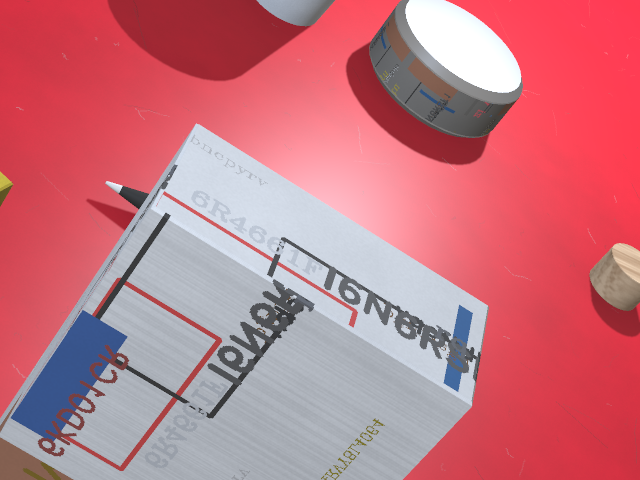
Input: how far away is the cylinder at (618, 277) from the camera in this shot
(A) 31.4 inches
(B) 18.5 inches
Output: A
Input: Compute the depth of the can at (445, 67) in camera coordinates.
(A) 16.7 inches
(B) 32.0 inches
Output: B
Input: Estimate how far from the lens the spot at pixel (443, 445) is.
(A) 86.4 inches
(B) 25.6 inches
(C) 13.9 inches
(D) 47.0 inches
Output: B
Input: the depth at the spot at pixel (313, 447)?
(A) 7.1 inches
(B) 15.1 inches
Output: B
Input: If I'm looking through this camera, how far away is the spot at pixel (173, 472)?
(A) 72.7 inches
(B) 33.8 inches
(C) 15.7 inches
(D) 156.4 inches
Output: C
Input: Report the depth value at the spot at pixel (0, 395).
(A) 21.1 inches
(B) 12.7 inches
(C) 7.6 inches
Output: A
